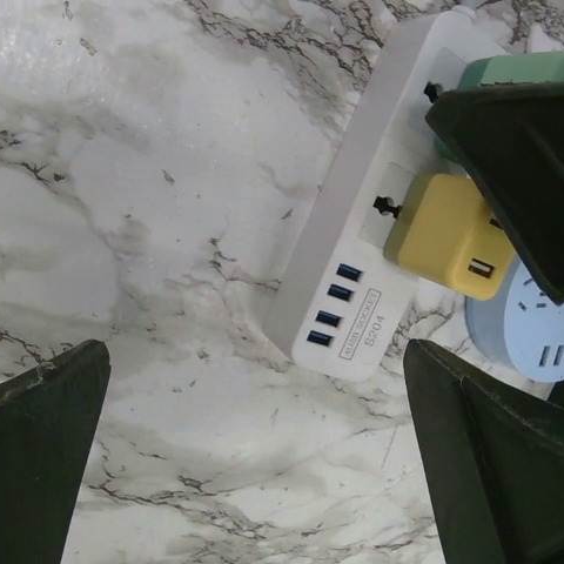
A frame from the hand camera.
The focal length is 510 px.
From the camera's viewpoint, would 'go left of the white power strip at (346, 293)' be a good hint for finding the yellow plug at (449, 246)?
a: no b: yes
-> a: no
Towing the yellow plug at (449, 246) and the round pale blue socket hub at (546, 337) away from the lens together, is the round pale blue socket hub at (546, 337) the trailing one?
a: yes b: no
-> b: no
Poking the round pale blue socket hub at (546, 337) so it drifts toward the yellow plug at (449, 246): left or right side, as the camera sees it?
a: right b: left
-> a: right
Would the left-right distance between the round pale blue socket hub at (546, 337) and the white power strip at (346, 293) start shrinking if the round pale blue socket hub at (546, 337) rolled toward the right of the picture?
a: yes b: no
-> b: no
